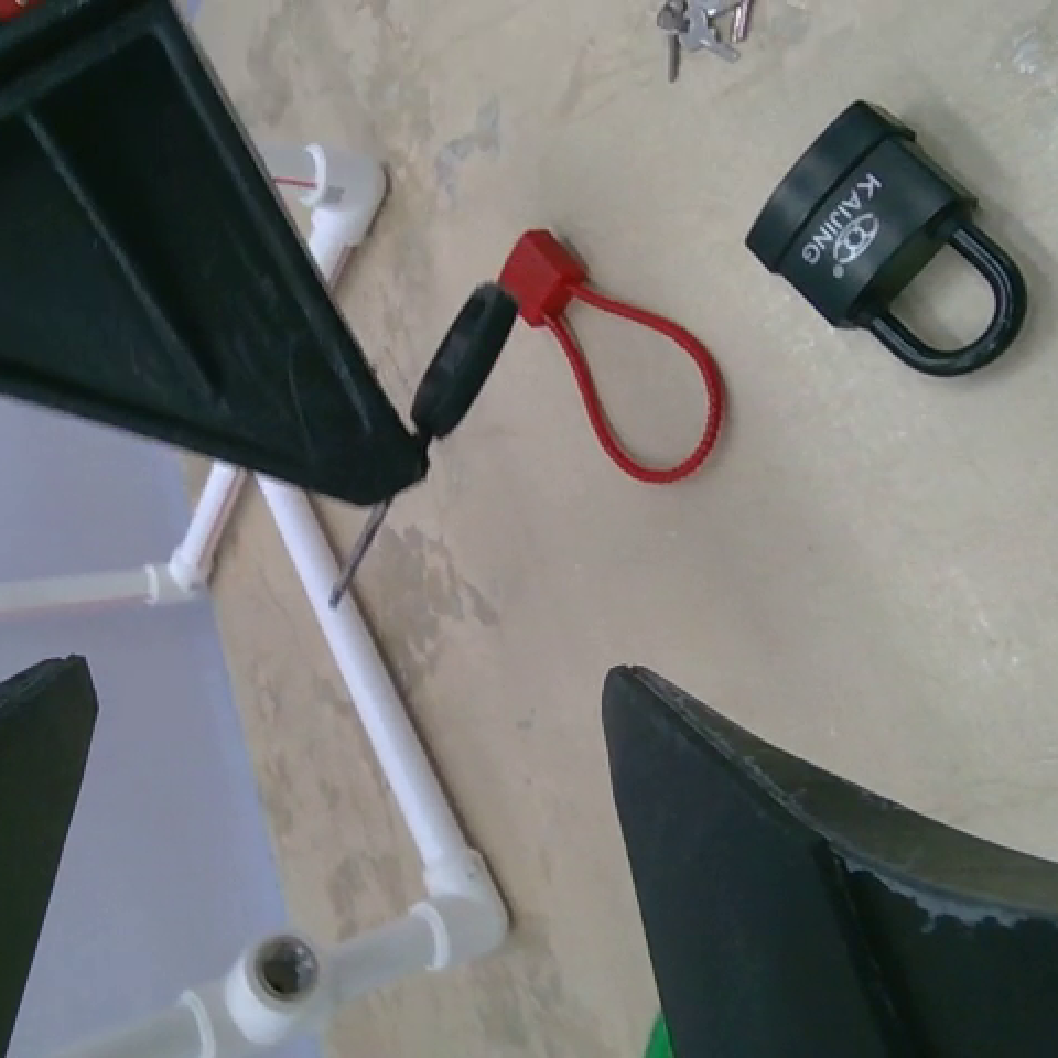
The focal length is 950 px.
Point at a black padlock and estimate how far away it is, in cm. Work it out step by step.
Location: (865, 210)
Opposite edges: (798, 163), (1007, 346)
Span in pixels = √((1007 - 798)² + (346 - 163)²) = 278 px
Physical span ≈ 8.7 cm
Distance = focal length · physical span / span in pixels = 950 · 8.7 / 278 = 29.7 cm
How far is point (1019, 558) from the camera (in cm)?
28.8
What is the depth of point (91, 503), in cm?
81.9
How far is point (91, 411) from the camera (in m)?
0.148
